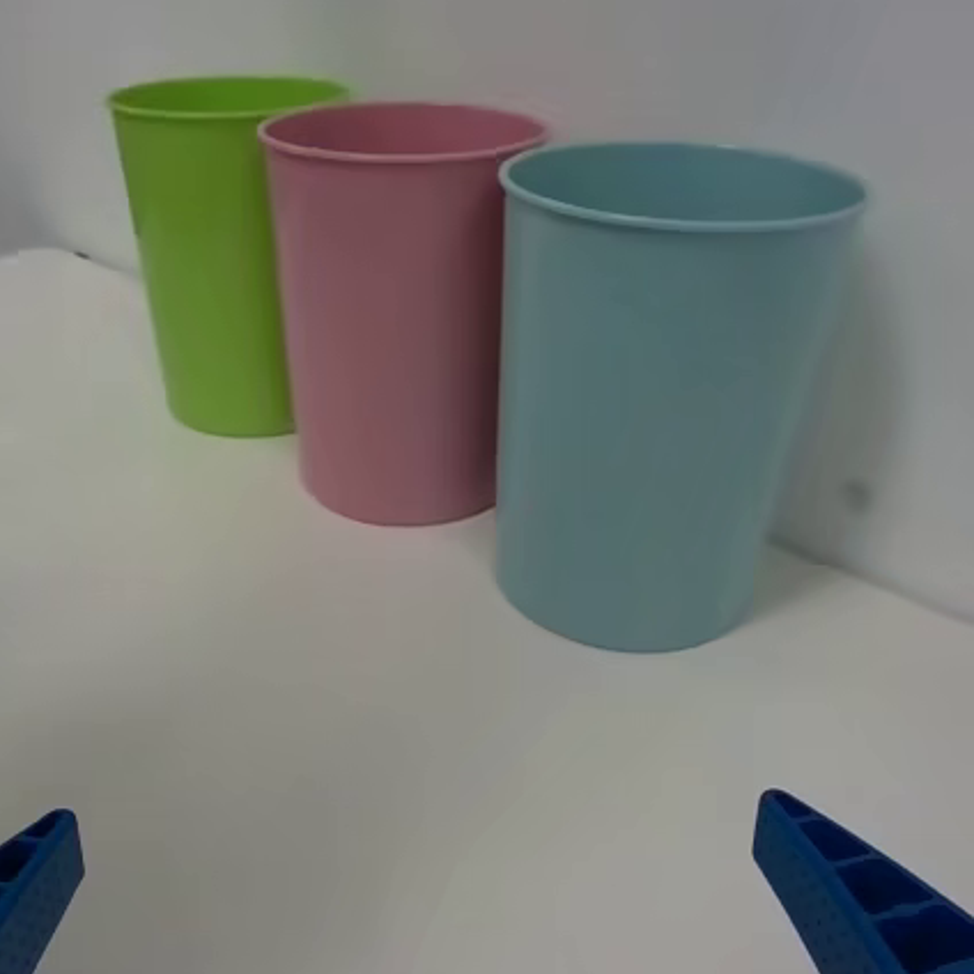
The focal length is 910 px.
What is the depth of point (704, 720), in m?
0.437
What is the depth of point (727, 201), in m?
0.464
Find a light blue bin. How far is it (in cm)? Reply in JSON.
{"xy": [665, 403], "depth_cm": 39.7}
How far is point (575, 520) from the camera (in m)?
0.449
